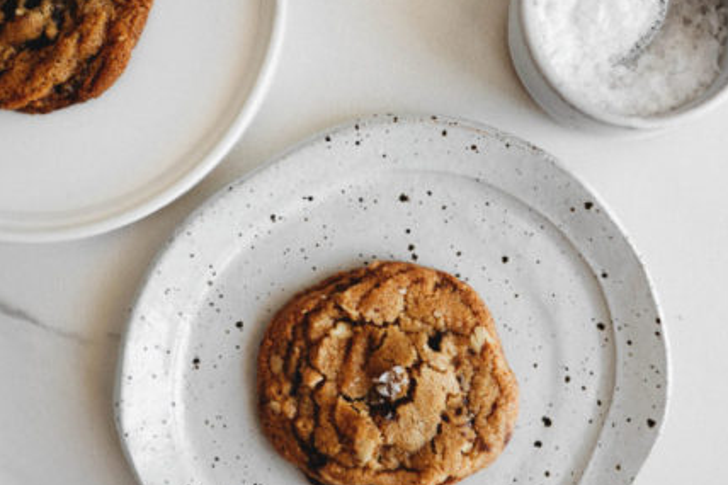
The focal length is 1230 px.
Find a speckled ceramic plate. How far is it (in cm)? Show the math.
Position in the image: (540, 325)
Endpoints: (136, 468), (647, 279)
Apparent size = √((647 − 136)² + (468 − 279)²) = 545 px
True size ≈ 16.9 cm
Depth = focal length × true size / apparent size = 1230 × 16.9 / 545 = 38.1 cm
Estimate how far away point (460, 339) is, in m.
0.374
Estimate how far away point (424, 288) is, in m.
0.375
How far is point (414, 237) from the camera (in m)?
0.387
